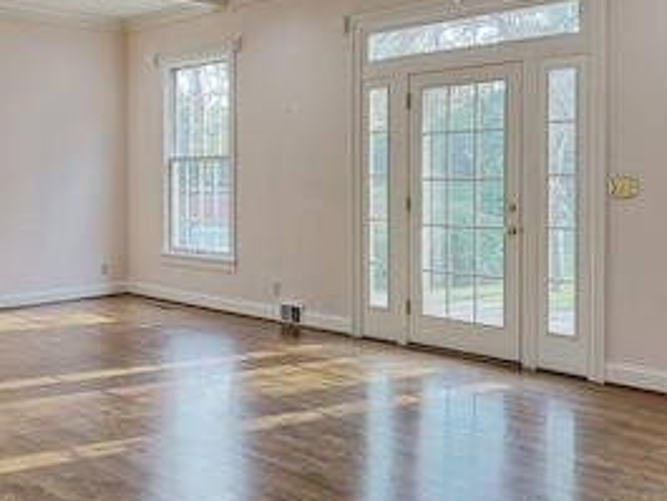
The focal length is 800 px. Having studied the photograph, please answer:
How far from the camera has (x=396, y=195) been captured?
609 centimetres

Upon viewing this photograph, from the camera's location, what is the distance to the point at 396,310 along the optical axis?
619 centimetres

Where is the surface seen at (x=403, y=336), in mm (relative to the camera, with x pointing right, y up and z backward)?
(517, -632, -6154)

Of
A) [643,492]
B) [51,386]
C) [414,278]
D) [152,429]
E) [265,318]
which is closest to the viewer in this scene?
[643,492]

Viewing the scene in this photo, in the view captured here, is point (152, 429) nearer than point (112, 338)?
Yes

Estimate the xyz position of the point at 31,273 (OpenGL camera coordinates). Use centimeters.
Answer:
(-297, -21, -769)

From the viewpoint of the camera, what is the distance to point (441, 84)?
18.9 ft

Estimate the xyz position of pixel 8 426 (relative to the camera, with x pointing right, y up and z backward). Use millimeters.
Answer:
(-1667, -894, -4061)

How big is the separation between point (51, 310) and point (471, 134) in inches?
168

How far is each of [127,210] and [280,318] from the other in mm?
2475

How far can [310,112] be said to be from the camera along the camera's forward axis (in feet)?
21.8

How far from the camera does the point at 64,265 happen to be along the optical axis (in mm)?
7959

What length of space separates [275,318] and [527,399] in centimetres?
288

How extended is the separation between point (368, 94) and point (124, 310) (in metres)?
3.16

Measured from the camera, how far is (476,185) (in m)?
5.62

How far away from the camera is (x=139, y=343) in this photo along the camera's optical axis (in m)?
6.08

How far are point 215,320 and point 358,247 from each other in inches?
62.7

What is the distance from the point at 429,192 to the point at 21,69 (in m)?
4.22

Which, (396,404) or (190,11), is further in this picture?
(190,11)

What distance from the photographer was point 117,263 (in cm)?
845

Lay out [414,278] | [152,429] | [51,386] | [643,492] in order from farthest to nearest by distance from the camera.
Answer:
1. [414,278]
2. [51,386]
3. [152,429]
4. [643,492]

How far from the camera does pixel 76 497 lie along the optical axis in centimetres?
319

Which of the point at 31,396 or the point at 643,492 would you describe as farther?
the point at 31,396
